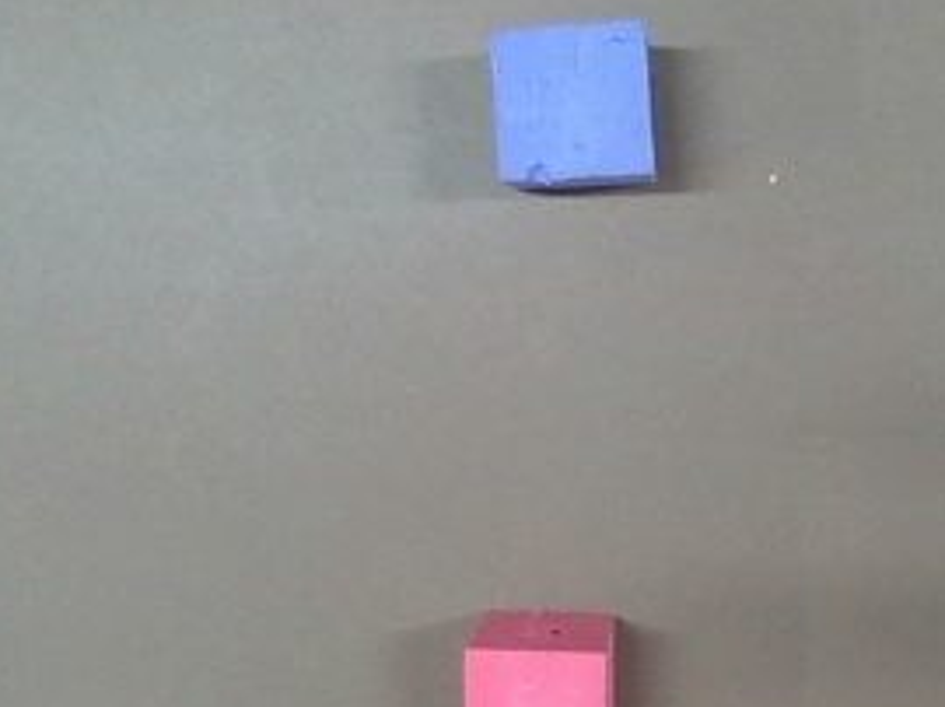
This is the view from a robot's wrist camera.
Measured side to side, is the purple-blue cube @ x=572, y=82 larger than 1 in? yes
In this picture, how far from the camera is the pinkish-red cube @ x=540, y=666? The z-distance from the camera to the pinkish-red cube @ x=540, y=666 is 22.2 in.
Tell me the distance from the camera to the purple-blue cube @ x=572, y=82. The distance from the camera to the purple-blue cube @ x=572, y=82 is 20.6 in.
